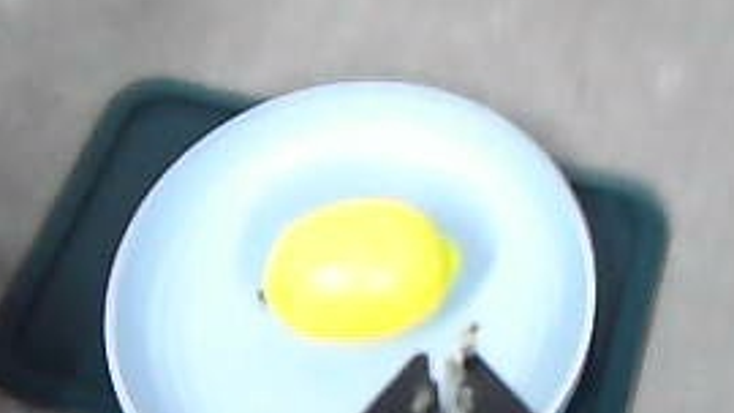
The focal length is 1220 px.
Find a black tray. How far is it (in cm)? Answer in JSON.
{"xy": [47, 330], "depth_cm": 53.2}
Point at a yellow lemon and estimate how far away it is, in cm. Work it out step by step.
Position in the image: (360, 267)
Endpoints: (265, 268), (458, 268)
Span in pixels = 458 - 265 = 193 px
Real span ≈ 7.7 cm
Depth = focal length · real span / span in pixels = 1220 · 7.7 / 193 = 48.7 cm
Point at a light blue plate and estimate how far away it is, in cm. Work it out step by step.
Position in the image: (235, 398)
Endpoints: (110, 357), (576, 207)
Span in pixels = √((576 - 110)² + (357 - 207)²) = 490 px
Real span ≈ 20.1 cm
Depth = focal length · real span / span in pixels = 1220 · 20.1 / 490 = 50.0 cm
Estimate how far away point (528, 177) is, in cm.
53.3
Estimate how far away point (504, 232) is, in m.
0.535
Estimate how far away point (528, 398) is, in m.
0.485
